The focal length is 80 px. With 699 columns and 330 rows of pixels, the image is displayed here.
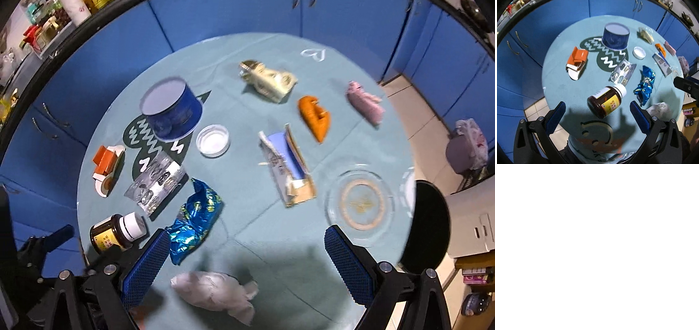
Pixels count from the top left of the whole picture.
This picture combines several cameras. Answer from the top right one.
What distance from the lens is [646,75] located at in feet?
0.522

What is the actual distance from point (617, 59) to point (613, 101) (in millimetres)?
121

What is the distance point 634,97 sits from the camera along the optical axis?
16.1 centimetres

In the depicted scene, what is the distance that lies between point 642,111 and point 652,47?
264 mm

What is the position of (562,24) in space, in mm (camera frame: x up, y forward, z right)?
(263, 263, -164)

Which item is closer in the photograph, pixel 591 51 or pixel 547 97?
pixel 547 97

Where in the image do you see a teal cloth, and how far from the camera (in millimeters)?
(557,70), 186 millimeters

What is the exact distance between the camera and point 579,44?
217 millimetres

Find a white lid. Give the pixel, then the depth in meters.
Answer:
(639, 52), 0.200 meters

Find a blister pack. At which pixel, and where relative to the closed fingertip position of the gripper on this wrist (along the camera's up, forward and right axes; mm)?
(623, 73), offset (53, 47, 61)

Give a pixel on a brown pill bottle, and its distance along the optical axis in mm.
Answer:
[605,99], 114 mm

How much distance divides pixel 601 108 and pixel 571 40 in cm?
23.0

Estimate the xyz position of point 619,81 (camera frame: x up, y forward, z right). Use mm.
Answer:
(-1, 172, 49)

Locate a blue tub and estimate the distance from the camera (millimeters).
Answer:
[615,36], 168 millimeters

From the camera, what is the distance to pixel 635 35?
0.237 m

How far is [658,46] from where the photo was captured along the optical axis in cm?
20.6

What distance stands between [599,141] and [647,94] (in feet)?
0.471

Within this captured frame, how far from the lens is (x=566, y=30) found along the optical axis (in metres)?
0.253

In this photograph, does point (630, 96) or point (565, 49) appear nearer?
point (630, 96)

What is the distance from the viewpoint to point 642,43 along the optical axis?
223mm

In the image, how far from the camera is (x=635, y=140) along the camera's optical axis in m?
0.125

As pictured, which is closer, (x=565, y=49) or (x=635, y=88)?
(x=635, y=88)
